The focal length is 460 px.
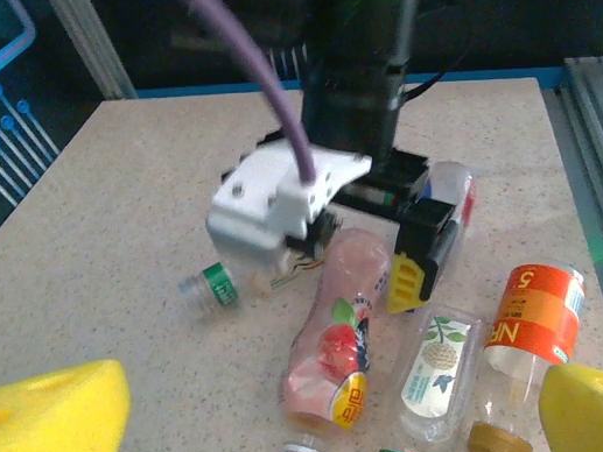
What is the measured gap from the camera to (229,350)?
42.4cm

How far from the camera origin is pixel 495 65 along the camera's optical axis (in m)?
0.663

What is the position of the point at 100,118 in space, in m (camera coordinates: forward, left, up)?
(0.761, 0.330, 0.178)

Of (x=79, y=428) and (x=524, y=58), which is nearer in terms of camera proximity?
(x=79, y=428)

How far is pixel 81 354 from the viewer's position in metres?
0.453

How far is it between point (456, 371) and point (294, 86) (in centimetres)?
54.5

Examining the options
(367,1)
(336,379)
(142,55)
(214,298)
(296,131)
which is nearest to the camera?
(296,131)

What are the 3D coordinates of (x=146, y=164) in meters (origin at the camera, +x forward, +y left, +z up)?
(0.648, 0.217, 0.086)

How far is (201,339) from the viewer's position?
0.438 m

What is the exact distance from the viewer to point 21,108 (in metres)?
0.645

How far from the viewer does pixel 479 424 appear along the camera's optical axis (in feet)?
1.017

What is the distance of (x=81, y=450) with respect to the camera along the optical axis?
80mm

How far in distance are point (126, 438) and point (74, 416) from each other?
0.358m

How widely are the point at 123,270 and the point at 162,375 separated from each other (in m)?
0.150

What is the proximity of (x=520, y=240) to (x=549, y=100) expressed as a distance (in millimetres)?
278

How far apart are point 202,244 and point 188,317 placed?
9.7 centimetres

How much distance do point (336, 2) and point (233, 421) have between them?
1.058 ft

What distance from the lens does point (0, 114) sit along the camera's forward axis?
616 mm

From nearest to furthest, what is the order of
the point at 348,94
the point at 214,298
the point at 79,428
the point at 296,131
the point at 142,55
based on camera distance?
the point at 79,428, the point at 296,131, the point at 348,94, the point at 214,298, the point at 142,55

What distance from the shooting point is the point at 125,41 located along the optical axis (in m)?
0.753

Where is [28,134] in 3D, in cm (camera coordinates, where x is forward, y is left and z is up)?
(65.7, 38.6, 13.0)

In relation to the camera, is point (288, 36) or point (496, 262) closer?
point (288, 36)

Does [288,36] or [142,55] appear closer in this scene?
[288,36]
